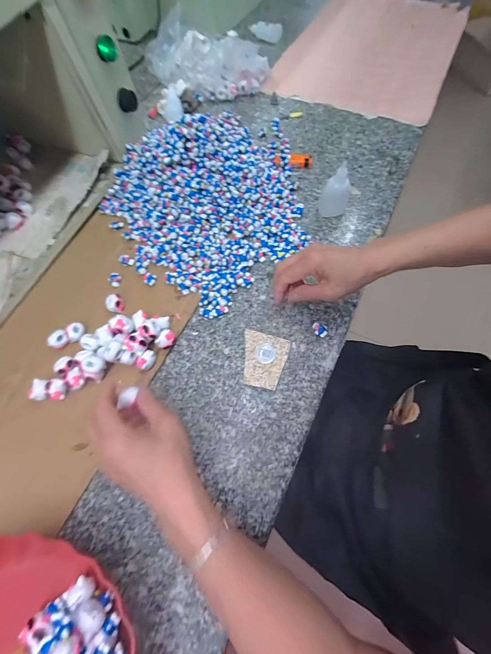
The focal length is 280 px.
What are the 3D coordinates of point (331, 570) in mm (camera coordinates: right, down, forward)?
(109, 308, 352)

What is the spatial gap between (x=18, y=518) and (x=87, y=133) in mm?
565

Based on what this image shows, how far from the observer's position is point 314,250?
1.053 feet

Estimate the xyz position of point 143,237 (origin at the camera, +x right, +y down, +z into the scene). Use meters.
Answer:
(-0.166, -0.145, 0.452)

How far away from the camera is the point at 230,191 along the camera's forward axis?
0.46 meters

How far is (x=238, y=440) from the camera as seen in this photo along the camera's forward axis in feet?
1.09

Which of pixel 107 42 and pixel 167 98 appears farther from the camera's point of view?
pixel 167 98

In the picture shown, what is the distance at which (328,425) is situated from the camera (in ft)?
1.41

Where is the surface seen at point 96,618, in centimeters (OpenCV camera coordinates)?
(-13.3, 26.1, 24.9)

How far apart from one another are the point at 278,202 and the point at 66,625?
1.789 feet

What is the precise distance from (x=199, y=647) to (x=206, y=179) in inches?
22.33

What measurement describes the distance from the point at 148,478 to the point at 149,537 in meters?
0.12

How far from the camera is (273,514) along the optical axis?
0.30 metres

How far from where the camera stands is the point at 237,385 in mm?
360

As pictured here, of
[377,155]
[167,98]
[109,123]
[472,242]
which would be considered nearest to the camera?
[472,242]

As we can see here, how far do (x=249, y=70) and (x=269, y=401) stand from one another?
709 mm

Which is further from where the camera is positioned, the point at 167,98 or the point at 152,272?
the point at 167,98

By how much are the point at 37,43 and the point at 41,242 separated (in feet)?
0.85

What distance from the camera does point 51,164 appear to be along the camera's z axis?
53.9cm

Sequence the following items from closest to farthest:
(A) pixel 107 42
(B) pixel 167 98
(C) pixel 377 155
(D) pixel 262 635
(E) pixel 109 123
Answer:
(D) pixel 262 635
(A) pixel 107 42
(E) pixel 109 123
(C) pixel 377 155
(B) pixel 167 98

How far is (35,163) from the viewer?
53.0cm

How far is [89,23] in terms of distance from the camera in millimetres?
382

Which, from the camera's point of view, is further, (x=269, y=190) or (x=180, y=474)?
(x=269, y=190)
